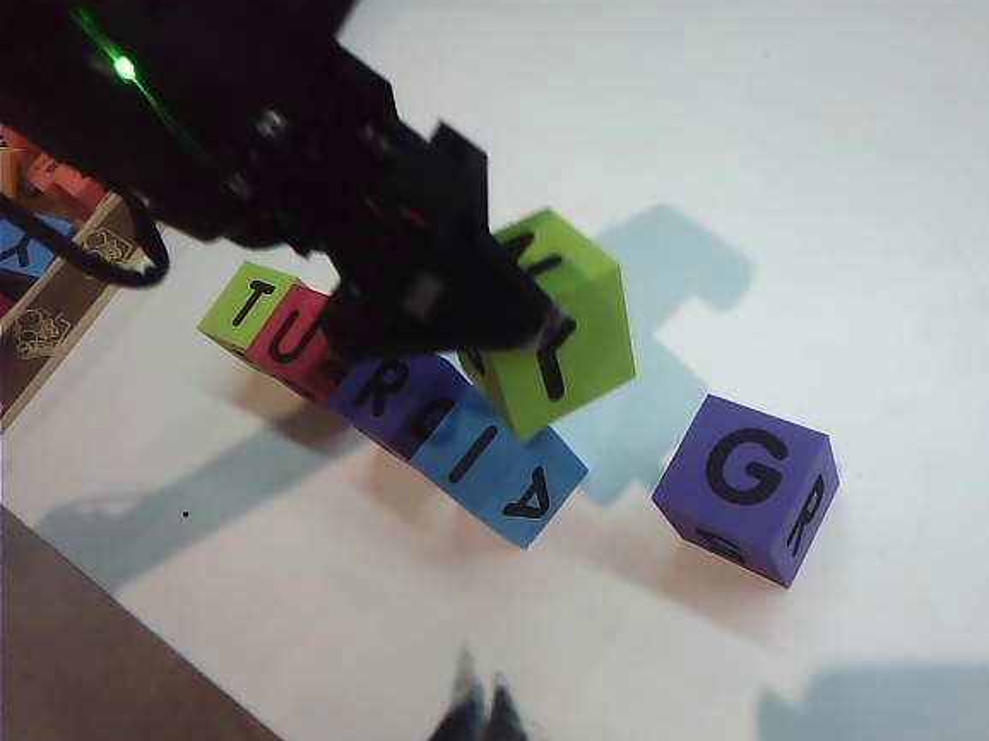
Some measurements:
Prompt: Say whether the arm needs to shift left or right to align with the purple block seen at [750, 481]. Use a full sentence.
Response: From the hand's current position, the purple block seen at [750, 481] is to the right.

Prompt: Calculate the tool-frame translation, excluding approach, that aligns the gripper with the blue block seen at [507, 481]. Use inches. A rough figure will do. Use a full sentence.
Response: The sideways and vertical offset from the gripper's axis to the blue block seen at [507, 481] is 1 inch left and 6 inches down.

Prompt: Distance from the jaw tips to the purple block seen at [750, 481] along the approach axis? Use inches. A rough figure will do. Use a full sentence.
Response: Along where the gripper points, the separation between its tips and the purple block seen at [750, 481] is 7 inches.

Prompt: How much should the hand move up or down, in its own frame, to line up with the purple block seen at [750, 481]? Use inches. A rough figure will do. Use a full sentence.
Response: The gripper's vertical error to the purple block seen at [750, 481], expressed in its own frame, is 4 inches down.

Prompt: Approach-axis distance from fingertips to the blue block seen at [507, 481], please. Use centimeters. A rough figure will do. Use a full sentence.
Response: The axial distance from the jaws to the blue block seen at [507, 481] is 22 centimeters.

